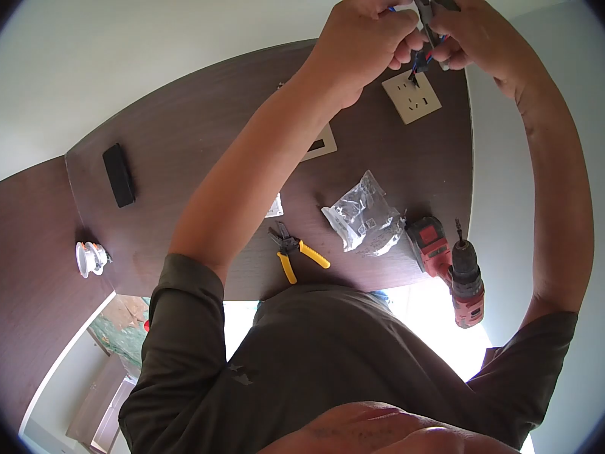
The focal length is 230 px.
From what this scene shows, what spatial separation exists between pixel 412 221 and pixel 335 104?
37.8 cm

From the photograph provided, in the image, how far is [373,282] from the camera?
1.738 feet

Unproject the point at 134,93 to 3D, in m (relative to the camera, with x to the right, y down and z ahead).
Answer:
(-0.426, -0.332, 0.396)

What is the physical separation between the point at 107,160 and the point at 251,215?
20.77 inches

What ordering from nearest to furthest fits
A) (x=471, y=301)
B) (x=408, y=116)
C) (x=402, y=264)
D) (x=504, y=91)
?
(x=504, y=91)
(x=471, y=301)
(x=408, y=116)
(x=402, y=264)

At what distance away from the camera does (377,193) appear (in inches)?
16.46

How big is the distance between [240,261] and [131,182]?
1.160ft

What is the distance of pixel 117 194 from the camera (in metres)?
0.461

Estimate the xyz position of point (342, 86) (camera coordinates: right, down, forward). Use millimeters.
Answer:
(29, -103, 146)

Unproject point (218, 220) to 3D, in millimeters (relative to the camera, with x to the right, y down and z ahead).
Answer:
(-79, -5, 208)

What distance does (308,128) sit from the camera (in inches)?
6.96

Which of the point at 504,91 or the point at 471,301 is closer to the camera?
the point at 504,91

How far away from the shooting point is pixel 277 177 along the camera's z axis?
0.205 metres

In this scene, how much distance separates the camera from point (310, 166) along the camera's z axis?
1.429ft

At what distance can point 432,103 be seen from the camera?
1.070ft

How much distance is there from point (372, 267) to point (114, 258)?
2.675 ft

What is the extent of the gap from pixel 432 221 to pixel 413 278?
6.85 inches

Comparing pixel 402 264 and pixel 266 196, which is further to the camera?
pixel 402 264

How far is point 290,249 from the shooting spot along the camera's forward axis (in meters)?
0.512

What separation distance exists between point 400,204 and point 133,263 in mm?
779

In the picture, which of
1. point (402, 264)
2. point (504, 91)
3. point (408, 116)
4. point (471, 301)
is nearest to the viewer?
point (504, 91)

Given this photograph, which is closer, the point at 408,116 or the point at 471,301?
the point at 471,301

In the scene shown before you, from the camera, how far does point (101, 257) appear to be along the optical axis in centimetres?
55.2
